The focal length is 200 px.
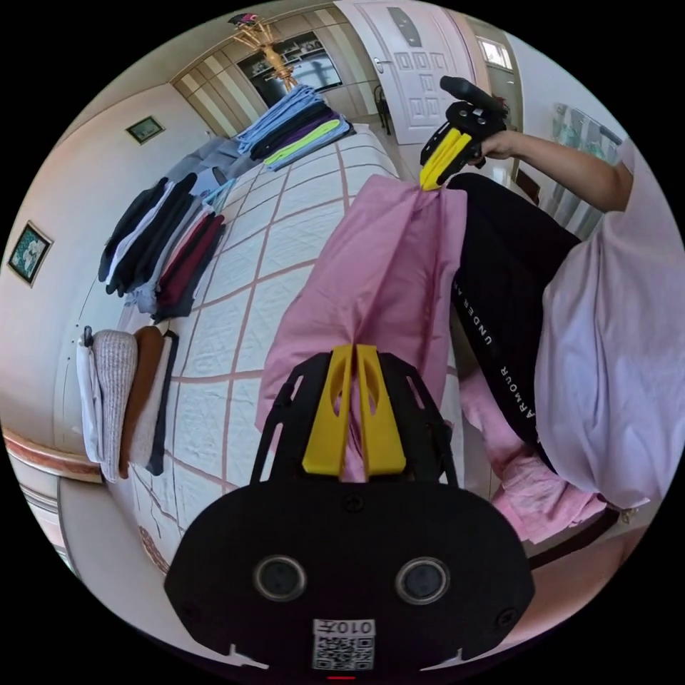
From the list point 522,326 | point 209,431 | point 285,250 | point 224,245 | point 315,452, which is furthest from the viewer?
point 224,245

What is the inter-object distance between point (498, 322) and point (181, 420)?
2.277 feet

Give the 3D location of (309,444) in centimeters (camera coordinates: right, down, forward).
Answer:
(-1.3, 3.6, 6.9)

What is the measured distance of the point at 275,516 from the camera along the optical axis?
1.65 inches

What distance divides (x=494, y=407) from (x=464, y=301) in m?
0.247

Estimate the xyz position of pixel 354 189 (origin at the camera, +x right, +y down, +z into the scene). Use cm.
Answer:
(2.6, -39.9, 40.4)

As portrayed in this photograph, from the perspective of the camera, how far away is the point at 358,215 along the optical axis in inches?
13.33

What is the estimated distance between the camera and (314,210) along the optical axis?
419 millimetres

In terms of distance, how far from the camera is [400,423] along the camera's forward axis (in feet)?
0.247

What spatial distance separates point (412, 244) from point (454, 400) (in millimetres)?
260

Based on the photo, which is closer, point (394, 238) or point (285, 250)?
point (394, 238)

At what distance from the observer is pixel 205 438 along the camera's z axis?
32.8cm

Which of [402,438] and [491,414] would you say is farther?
[491,414]

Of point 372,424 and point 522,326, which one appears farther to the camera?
point 522,326

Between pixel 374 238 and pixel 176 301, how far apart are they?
59.2 centimetres

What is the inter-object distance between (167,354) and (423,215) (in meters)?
0.709

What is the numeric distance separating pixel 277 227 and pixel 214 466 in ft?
1.880

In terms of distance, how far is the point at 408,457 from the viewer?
63 mm

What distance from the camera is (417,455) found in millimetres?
63

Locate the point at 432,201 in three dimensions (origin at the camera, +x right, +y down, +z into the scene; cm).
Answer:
(17.6, -29.7, 31.3)

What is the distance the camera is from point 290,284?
0.355 meters

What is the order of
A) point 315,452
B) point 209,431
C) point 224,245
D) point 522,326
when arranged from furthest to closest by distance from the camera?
point 224,245 → point 209,431 → point 522,326 → point 315,452

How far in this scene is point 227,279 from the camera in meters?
0.456
